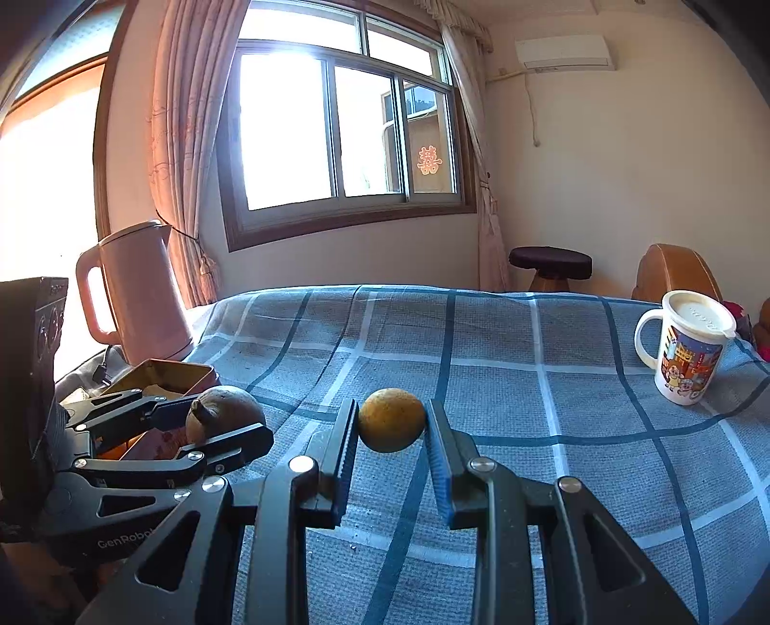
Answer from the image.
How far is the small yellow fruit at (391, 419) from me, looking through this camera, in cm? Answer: 10.4 cm, roughly.
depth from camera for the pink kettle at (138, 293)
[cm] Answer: Roughly 32.8 cm from the viewpoint.
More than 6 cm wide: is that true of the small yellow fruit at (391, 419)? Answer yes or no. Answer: No
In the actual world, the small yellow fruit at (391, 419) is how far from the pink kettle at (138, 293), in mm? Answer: Estimated: 452 mm.
